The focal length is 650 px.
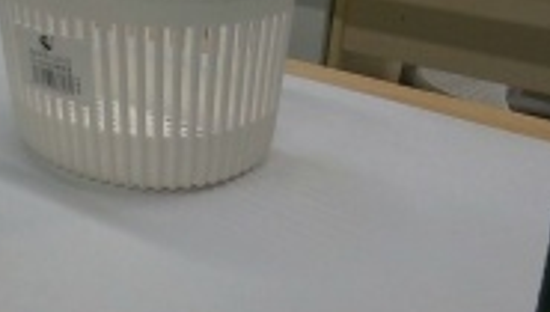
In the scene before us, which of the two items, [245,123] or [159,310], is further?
[245,123]

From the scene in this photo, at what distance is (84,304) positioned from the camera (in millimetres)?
229

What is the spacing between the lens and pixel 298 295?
0.25 meters

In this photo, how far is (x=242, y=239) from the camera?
0.917ft

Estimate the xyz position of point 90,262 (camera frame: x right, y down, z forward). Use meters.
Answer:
(-0.074, 0.043, 0.252)

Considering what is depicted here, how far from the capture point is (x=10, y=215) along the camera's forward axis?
277 mm

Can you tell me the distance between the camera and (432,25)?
4.804ft

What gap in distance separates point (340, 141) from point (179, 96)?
0.13 m

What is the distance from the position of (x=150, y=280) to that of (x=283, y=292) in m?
0.05

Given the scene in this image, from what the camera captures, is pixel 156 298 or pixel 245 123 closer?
pixel 156 298

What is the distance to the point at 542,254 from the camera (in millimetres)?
292

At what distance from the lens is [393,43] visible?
152.0cm

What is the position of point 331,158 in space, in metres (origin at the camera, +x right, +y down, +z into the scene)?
(0.030, 0.002, 0.360)

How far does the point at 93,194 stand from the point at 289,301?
114 mm

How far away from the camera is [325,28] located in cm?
156.0

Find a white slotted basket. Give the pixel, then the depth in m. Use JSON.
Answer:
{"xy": [147, 57], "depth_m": 0.275}

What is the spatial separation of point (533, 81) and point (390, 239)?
1.24m

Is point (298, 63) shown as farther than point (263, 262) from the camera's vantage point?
Yes
